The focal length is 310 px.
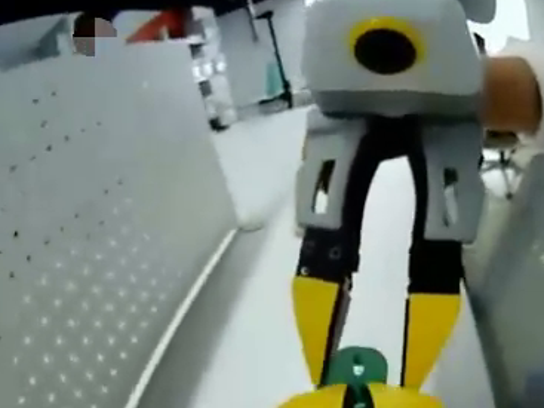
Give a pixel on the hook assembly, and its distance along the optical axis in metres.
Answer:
(356, 368), 0.112 metres

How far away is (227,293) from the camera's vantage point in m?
0.443

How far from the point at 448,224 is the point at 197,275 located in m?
0.424

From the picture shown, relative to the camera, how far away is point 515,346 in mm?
193

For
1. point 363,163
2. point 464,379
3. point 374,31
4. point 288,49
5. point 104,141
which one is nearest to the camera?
point 374,31

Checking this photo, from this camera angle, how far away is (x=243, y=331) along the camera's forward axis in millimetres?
361

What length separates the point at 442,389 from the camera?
0.680 feet

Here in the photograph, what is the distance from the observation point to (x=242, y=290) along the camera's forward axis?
0.439 metres

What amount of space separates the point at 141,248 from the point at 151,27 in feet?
14.768

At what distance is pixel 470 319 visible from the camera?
26.0cm

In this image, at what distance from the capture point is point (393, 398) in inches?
3.10

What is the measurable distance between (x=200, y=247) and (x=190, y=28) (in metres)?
4.879

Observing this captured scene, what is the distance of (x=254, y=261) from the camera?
1.620ft

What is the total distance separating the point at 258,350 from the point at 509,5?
5.915 metres

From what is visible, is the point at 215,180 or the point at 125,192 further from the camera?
the point at 215,180

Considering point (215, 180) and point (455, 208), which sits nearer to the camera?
point (455, 208)

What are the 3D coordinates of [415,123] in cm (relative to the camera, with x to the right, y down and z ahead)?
(6.4, -3.8, 13.1)

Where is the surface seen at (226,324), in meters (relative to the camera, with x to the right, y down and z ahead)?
(-0.064, 0.150, 0.382)
